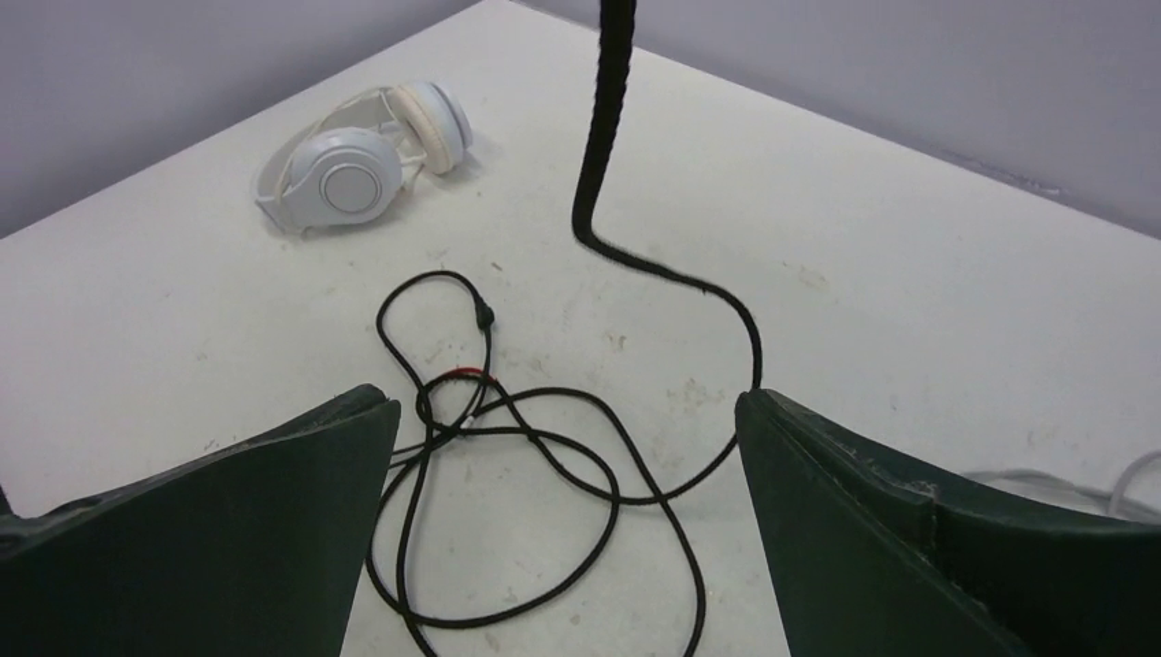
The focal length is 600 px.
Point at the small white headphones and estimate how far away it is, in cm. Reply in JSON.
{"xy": [327, 181], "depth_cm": 48.1}
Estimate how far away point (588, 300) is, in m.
0.456
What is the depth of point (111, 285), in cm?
50.1
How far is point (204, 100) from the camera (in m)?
0.649
